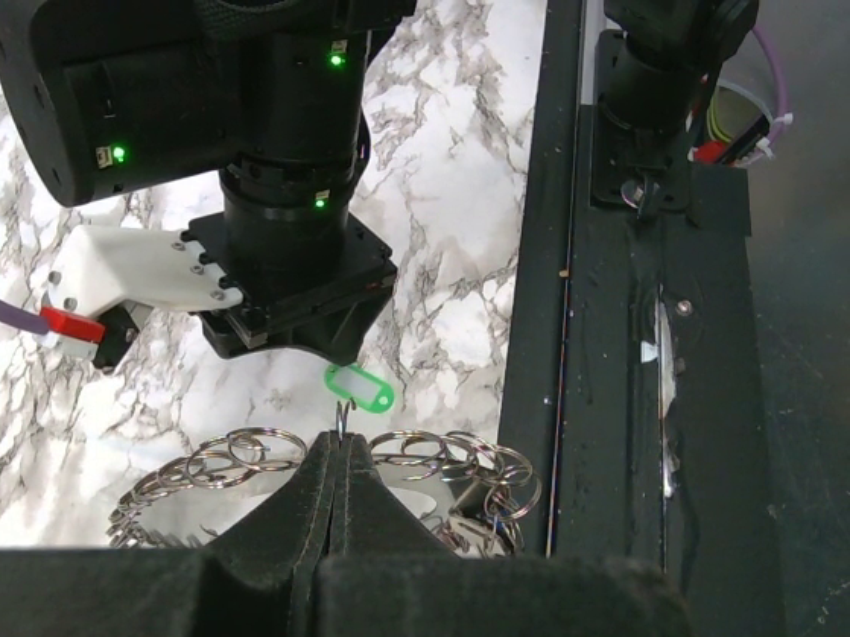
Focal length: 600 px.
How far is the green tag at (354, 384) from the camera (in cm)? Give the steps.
Real size ≈ 5.0 cm
Endpoints: (327, 368), (391, 406)
Size in the image = √((391 − 327)² + (406 − 368)²) = 74 px
Depth = focal length × real size / size in the image = 600 × 5.0 / 74 = 40.5 cm
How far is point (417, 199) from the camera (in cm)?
45.7
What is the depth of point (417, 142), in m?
0.48
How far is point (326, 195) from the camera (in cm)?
24.9
